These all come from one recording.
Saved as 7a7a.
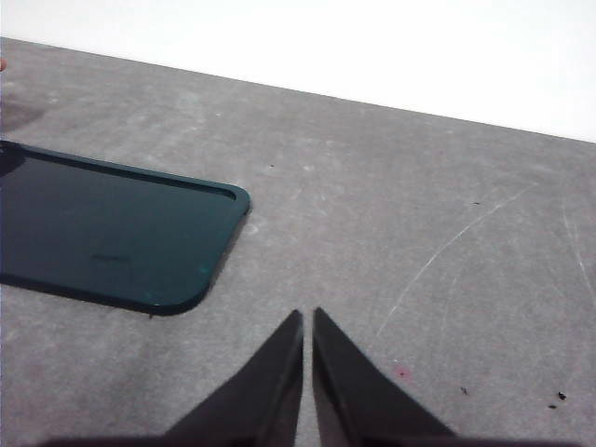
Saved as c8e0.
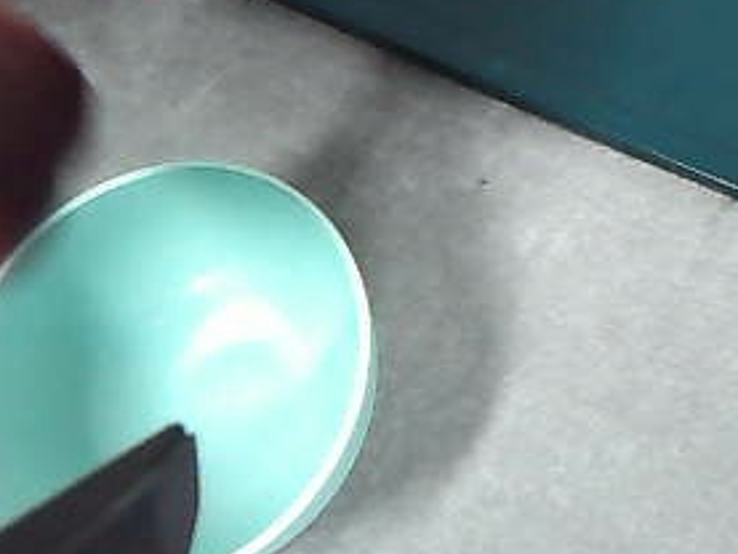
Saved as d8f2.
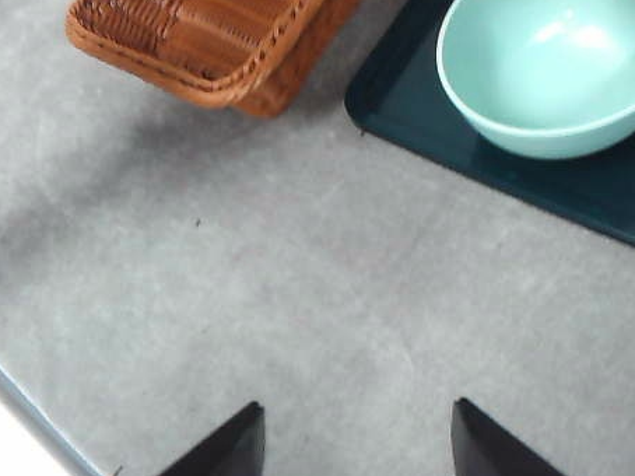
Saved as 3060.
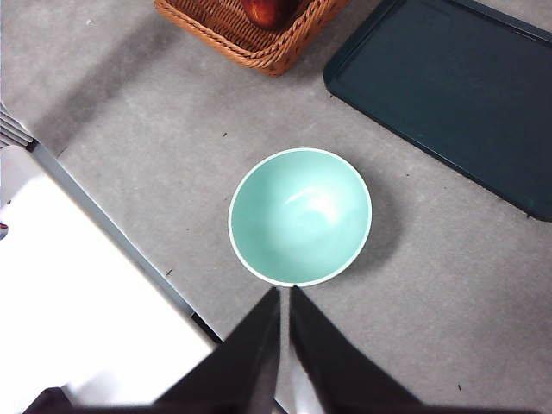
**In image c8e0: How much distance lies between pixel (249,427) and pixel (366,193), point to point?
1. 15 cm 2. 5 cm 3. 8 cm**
3.

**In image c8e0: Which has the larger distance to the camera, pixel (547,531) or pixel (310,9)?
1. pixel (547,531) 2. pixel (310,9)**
2.

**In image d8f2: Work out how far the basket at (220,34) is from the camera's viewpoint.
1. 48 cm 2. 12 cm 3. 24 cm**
1.

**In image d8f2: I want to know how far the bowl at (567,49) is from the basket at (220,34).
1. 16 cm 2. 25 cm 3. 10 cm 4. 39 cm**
2.

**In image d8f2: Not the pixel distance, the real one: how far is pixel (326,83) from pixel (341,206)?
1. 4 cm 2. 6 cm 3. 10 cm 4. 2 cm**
3.

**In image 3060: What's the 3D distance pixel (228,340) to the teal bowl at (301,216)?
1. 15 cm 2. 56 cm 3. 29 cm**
3.

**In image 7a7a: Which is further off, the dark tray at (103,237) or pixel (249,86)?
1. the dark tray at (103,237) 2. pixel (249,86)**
2.

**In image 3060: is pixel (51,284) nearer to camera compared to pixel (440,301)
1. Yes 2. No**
2.

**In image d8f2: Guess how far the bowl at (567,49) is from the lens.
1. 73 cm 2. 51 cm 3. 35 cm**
3.

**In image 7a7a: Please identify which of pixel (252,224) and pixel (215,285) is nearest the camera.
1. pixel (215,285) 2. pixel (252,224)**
1.

